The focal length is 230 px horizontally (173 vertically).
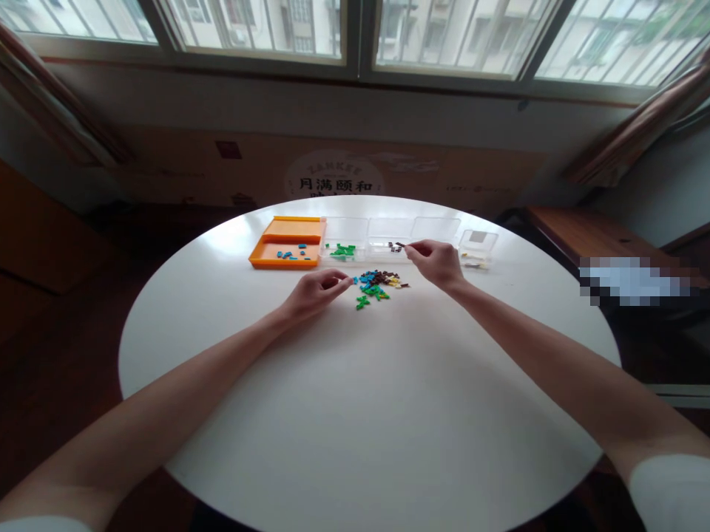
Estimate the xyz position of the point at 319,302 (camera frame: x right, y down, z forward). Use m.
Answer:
(-0.049, 0.066, 0.328)

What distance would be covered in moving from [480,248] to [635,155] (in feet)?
4.069

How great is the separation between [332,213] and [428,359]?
1.610ft

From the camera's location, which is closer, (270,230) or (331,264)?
(331,264)

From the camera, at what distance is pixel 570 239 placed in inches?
39.31

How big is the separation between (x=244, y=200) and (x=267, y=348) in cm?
136.6

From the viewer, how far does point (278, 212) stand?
612 millimetres

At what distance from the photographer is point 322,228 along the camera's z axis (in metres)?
0.556

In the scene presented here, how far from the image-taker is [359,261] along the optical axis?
0.468 m

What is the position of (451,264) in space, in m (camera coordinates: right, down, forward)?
(0.136, -0.003, 0.326)

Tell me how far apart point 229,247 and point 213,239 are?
0.172 ft

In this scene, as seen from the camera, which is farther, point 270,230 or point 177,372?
point 270,230

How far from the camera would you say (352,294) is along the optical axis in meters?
0.400

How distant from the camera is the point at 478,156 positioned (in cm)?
111.6

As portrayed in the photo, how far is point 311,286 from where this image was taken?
13.31 inches

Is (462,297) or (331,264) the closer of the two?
(462,297)

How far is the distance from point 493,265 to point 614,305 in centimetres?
78.8

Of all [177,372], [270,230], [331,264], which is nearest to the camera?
[177,372]

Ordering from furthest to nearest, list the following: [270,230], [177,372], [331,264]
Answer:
[270,230] → [331,264] → [177,372]

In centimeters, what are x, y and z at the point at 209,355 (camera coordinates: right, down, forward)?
(-16.2, 13.2, 26.8)

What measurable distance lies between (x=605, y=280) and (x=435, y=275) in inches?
37.57

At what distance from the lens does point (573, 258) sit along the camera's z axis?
2.986 ft

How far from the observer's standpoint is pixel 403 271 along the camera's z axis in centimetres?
44.3
